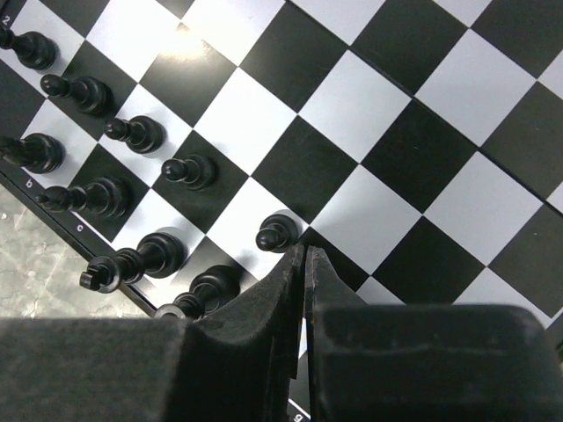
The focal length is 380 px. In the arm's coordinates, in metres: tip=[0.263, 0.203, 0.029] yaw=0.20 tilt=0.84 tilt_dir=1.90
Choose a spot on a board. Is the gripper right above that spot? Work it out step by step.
Board: pixel (457, 131)
Where the gripper would land: (309, 254)
Offset right in the picture ≈ 0.057 m
Offset up in the picture ≈ 0.049 m
Picture right, in the arm's axes = (cos(yaw), sin(yaw)) = (cos(0.20), sin(0.20)) = (0.980, 0.199)
Picture up, in the arm's axes = (-sin(yaw), cos(yaw)) = (-0.199, 0.980)
Move = offset right × picture right + offset up × picture up = 0.057 × (0.980, 0.199) + 0.049 × (-0.199, 0.980) = (0.046, 0.059) m
Goal = tip + move = (0.263, 0.203) + (0.046, 0.059) = (0.309, 0.262) m
Distance to move = √(0.046² + 0.059²) = 0.075 m
Lined up (within 0.02 m)? 0.075 ≥ 0.02, so no
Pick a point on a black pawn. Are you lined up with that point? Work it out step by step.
Black pawn: pixel (35, 48)
Where the gripper would land: (309, 254)
Offset right in the picture ≈ -0.115 m
Offset up in the picture ≈ 0.087 m
Picture right, in the arm's axes = (cos(yaw), sin(yaw)) = (cos(0.20), sin(0.20)) = (0.980, 0.199)
Picture up, in the arm's axes = (-sin(yaw), cos(yaw)) = (-0.199, 0.980)
Move = offset right × picture right + offset up × picture up = -0.115 × (0.980, 0.199) + 0.087 × (-0.199, 0.980) = (-0.130, 0.062) m
Goal = tip + move = (0.263, 0.203) + (-0.130, 0.062) = (0.133, 0.265) m
Distance to move = √((-0.130)² + 0.062²) = 0.144 m
Lined up (within 0.02 m)? 0.144 ≥ 0.02, so no
